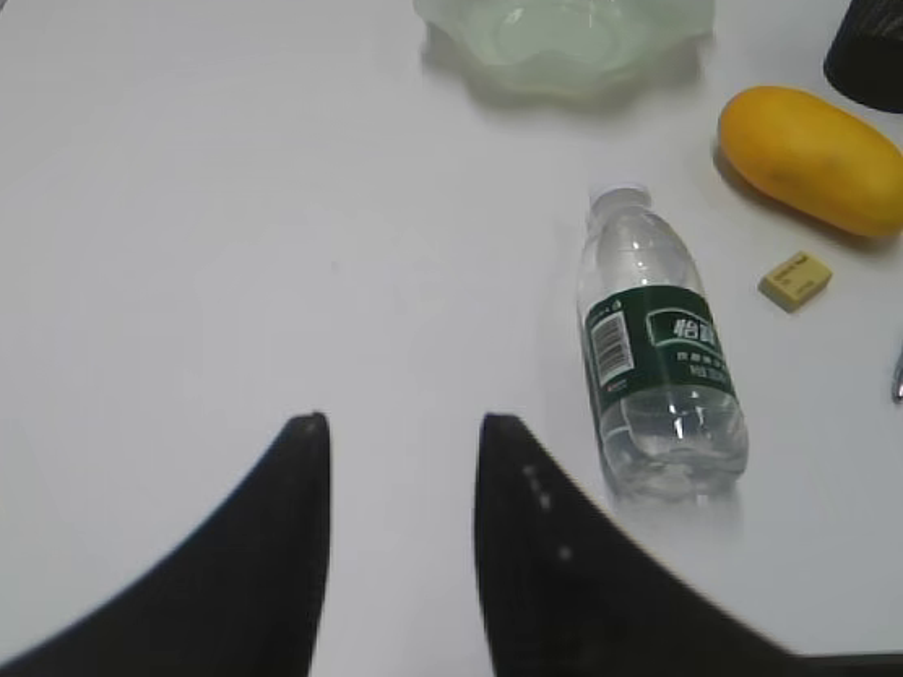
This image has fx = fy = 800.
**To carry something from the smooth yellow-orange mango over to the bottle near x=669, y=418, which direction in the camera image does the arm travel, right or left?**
left

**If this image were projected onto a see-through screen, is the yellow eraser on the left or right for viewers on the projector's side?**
right

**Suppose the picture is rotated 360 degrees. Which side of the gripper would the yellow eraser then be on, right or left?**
right

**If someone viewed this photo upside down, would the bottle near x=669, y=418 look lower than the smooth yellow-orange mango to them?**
no

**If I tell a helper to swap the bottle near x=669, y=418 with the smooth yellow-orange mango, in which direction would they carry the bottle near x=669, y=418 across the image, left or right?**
right

